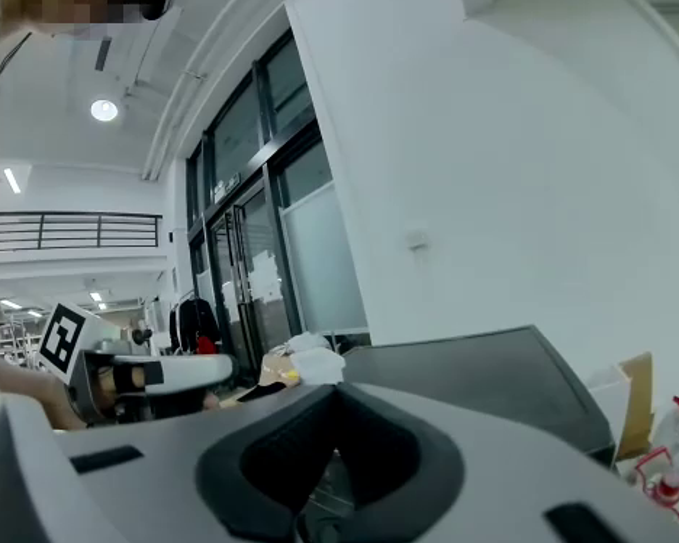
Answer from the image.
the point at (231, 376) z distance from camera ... 0.17 m
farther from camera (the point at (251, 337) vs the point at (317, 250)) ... The point at (251, 337)
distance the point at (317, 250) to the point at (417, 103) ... 1.29 m
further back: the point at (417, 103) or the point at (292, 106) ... The point at (292, 106)
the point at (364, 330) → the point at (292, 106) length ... 2.46 m
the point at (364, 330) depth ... 1.61 m
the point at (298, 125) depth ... 1.77 m
